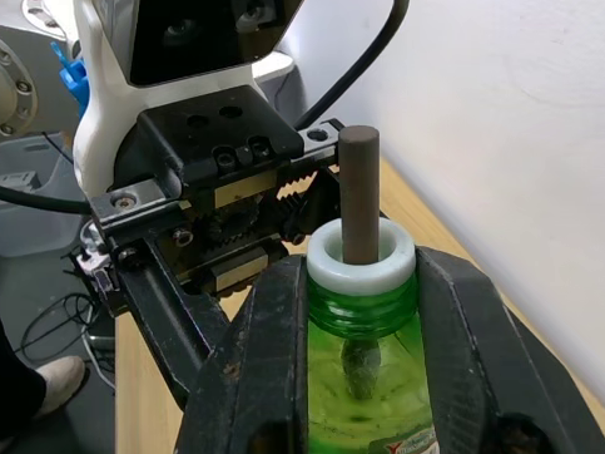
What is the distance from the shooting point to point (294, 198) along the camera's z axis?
154 millimetres

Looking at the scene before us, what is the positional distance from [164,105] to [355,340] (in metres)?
0.085

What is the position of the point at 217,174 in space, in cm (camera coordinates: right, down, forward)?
(-2.1, -1.3, 12.3)

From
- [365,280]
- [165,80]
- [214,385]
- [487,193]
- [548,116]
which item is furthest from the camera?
[487,193]

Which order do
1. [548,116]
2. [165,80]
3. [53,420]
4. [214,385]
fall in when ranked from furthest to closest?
1. [53,420]
2. [548,116]
3. [165,80]
4. [214,385]

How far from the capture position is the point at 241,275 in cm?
15.3

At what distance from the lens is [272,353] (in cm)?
6.9

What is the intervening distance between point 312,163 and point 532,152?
289 mm

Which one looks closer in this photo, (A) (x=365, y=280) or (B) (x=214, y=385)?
(B) (x=214, y=385)

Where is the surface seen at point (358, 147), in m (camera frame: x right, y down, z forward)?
(0.010, -0.014, 0.084)

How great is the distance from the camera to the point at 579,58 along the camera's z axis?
0.992ft

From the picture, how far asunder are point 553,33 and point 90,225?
1.033 feet

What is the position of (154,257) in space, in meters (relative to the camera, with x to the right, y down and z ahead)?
(-0.037, 0.008, 0.124)

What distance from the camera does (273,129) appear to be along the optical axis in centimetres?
13.7

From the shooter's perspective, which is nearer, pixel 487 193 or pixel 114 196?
pixel 114 196

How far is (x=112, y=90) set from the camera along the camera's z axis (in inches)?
5.18

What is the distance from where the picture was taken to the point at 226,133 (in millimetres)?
133

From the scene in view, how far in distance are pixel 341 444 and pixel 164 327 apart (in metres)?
0.046

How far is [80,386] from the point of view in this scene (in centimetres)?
101.3

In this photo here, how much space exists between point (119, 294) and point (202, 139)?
4.6 centimetres

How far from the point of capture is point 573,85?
0.312m

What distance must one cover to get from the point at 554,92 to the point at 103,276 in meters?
0.318

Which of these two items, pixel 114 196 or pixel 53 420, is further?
pixel 53 420
